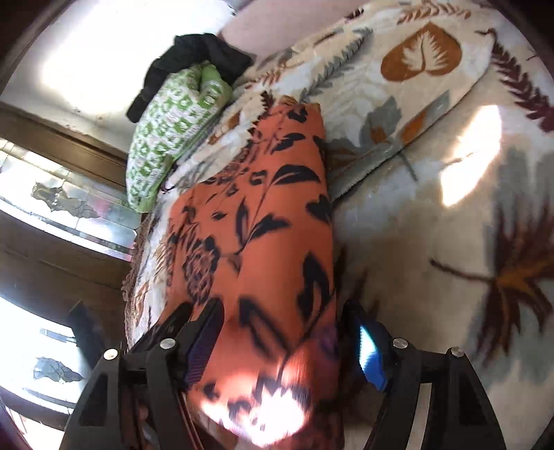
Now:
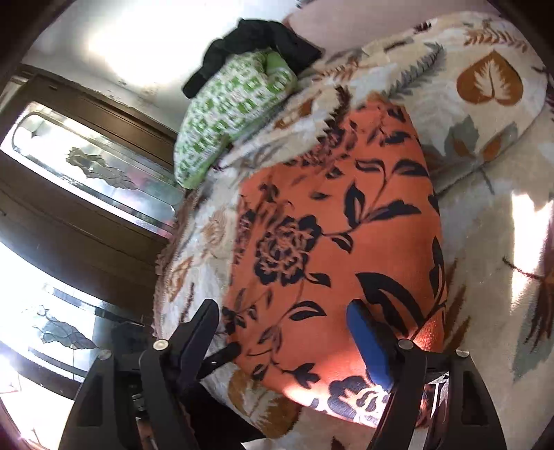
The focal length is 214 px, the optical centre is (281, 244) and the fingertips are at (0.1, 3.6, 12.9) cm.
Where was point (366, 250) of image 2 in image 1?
[247, 271]
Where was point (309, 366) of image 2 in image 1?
[213, 383]
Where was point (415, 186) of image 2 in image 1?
[292, 194]
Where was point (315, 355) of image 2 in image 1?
[215, 373]
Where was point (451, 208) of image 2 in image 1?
[361, 208]
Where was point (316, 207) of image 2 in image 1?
[216, 228]
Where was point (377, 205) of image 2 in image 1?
[256, 221]
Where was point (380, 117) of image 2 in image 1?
[279, 122]
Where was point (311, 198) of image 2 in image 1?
[212, 219]
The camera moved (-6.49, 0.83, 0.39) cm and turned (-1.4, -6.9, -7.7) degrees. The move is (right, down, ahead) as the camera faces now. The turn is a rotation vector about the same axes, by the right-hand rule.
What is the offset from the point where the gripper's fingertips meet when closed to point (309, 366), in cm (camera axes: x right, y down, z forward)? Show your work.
Match in image 1: (213, 383)
Lens distortion: too large to triangulate
Depth ≈ 13.1 cm
Right of the camera ≈ 2.0 cm
Down from the camera ≈ 8.6 cm
Offset = (right, down, depth) − fingertips = (2.0, 8.6, 13.1) − (0.1, 3.6, 12.9) = (1.9, 5.0, 0.2) cm
Would the fingertips close on that exact spot? no
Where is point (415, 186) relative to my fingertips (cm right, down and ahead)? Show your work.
Match in image 1: (292, 194)
Lens distortion: too large to triangulate
Depth ≈ 12.0 cm
Right of the camera ≈ 9.1 cm
Down from the camera ≈ -3.9 cm
Offset = (right, down, depth) − fingertips = (9.1, -3.9, 12.0) − (0.1, 3.6, 12.9) = (9.0, -7.5, -0.9) cm
Would the fingertips close on that exact spot? no
